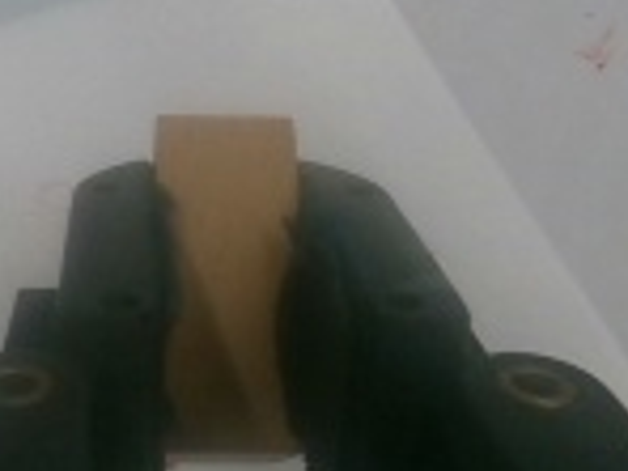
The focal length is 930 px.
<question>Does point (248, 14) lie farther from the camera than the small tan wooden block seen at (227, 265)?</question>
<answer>yes</answer>
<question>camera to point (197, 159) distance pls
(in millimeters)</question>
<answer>109 mm</answer>
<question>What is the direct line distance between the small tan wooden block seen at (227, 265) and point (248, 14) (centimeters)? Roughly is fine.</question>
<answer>8 cm</answer>
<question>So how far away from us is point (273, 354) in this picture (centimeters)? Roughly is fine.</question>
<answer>10 cm</answer>
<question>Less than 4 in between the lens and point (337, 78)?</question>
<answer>no</answer>
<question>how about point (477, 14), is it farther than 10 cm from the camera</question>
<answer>yes</answer>
